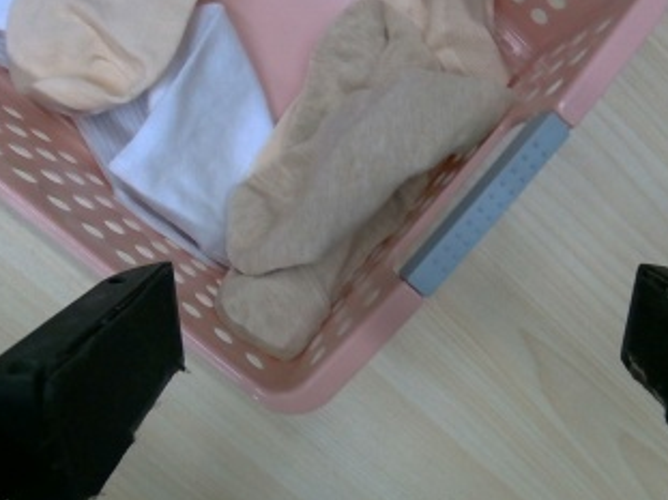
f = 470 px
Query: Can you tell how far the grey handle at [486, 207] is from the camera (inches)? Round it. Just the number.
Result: 6
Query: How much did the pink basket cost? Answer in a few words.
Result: Can't tell from the photo
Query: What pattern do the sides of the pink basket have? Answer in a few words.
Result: Rows of oval holes
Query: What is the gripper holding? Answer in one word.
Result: Nothing
